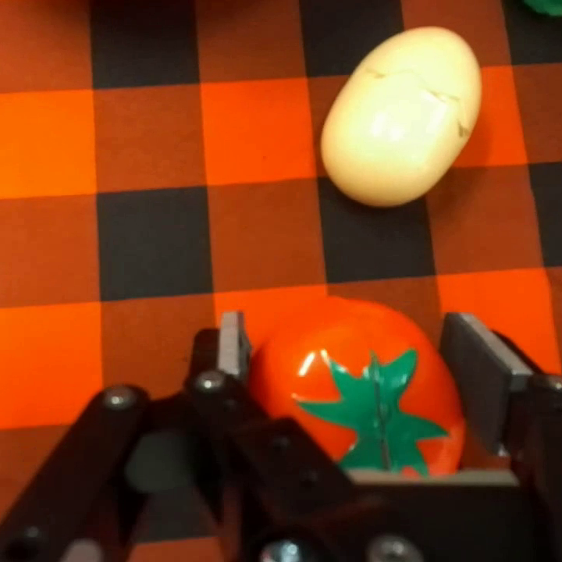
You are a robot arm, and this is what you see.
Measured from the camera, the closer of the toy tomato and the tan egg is the toy tomato.
